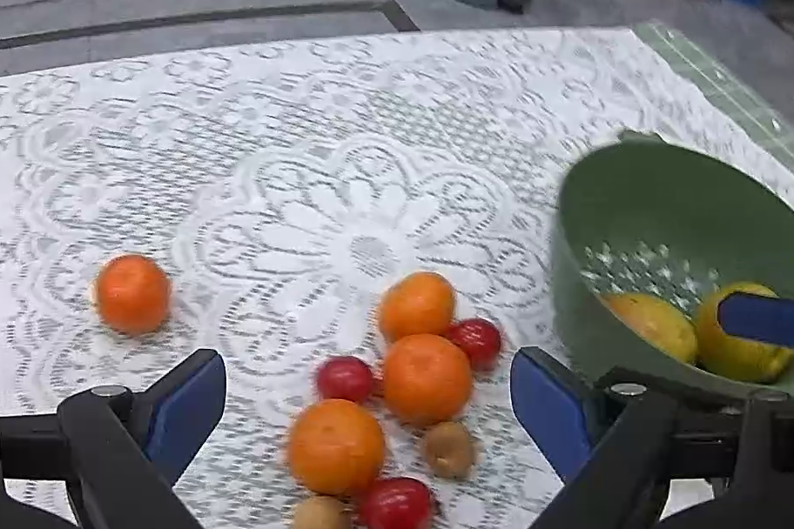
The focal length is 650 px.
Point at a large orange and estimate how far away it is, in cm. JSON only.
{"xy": [419, 306], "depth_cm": 34.0}
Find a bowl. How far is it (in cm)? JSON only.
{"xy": [651, 216], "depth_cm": 42.6}
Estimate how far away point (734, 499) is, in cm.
6.2
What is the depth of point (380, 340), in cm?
36.5
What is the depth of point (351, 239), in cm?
42.1
